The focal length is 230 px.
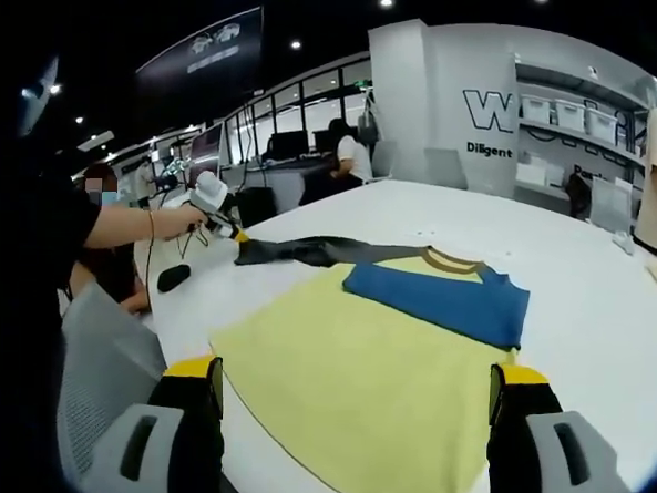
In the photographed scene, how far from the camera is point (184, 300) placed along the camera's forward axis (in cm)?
40.2

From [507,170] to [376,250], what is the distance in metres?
2.39

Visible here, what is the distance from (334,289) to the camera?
38.3 centimetres

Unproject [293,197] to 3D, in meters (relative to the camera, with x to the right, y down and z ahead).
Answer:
(-0.367, -0.499, 2.345)

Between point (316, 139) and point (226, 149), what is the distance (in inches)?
143.53

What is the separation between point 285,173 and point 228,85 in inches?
143.78

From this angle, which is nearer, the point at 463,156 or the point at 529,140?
the point at 529,140

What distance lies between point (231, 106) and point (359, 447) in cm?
660.3

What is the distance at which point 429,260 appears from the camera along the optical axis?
16.47 inches

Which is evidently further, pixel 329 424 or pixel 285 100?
pixel 285 100

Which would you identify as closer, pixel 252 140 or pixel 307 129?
pixel 307 129

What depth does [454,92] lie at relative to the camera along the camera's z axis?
6.186 ft

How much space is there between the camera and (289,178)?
2.28 m

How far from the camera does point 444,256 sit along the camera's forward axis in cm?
43.0

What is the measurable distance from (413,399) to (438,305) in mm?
157

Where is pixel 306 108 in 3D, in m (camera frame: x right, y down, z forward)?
(-0.475, -2.632, 3.877)

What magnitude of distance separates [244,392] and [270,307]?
15.7 cm

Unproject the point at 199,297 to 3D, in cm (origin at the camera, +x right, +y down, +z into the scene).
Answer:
(-25.8, 9.7, 40.7)

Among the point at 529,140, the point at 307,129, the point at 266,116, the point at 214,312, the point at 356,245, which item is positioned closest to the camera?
the point at 214,312

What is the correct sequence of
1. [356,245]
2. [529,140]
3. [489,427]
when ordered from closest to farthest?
[489,427] < [356,245] < [529,140]

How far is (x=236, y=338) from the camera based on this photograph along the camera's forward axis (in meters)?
0.30

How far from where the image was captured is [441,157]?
178.7 centimetres

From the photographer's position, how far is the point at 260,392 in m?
0.22
